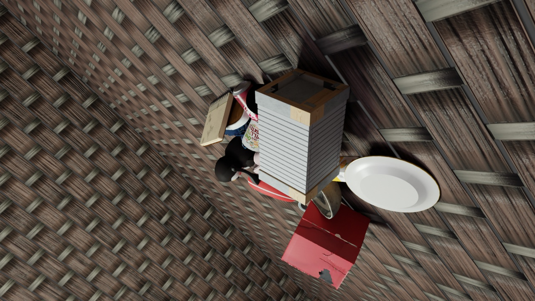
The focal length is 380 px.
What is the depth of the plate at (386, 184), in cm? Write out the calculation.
Edges: (344, 170), (440, 196)
Real size ~ 24.5 cm
Size in pixels = sqrt((440 - 344)**2 + (196 - 170)**2) = 99 px
Depth = focal length * real size / size in pixels = 380 * 24.5 / 99 = 94.0 cm
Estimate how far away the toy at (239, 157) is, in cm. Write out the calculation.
Edges: (235, 136), (235, 180)
Real size ~ 16.4 cm
Size in pixels = 180 - 136 = 44 px
Depth = focal length * real size / size in pixels = 380 * 16.4 / 44 = 141.6 cm
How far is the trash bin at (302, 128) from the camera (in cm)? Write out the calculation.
Edges: (302, 70), (302, 203)
Real size ~ 30.7 cm
Size in pixels = 203 - 70 = 133 px
Depth = focal length * real size / size in pixels = 380 * 30.7 / 133 = 87.7 cm
